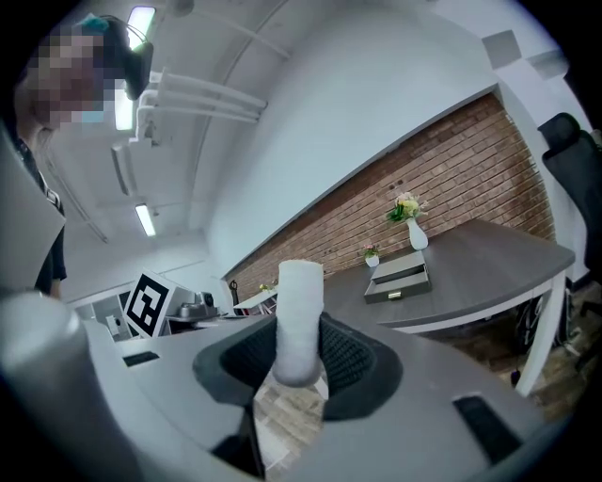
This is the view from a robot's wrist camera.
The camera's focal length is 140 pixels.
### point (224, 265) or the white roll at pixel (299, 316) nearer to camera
white roll at pixel (299, 316)

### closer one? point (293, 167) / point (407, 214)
point (407, 214)

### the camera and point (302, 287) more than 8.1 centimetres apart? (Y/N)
Y

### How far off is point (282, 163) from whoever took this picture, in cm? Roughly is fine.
130

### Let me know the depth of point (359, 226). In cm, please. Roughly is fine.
110

